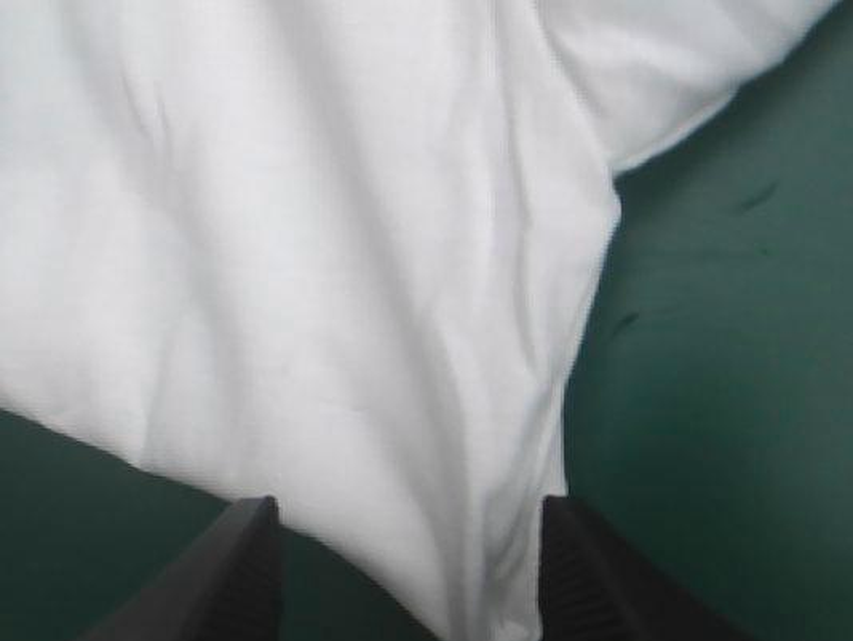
1. Sliding the T-shirt at pixel (265, 246) straight sideways out of the frame, which way is the shorter trip, right or left?
A: right
B: left
B
2. If the camera were rotated 180 degrees about its viewing axis, would the sleeve at pixel (654, 67) appear to the left of the gripper?
A: no
B: yes
B
3. If the camera image were accidentally flipped horizontally once, which side of the gripper would the sleeve at pixel (654, 67) be on, right or left?
A: right
B: left
B
